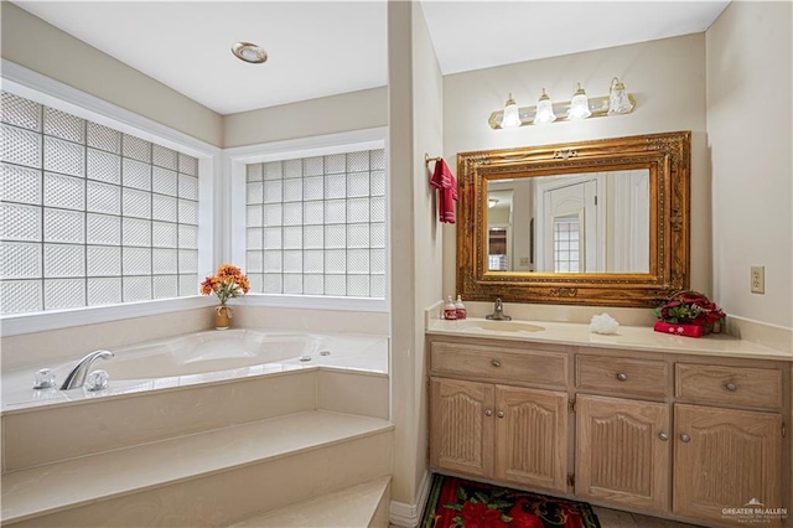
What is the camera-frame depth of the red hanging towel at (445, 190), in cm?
203.9
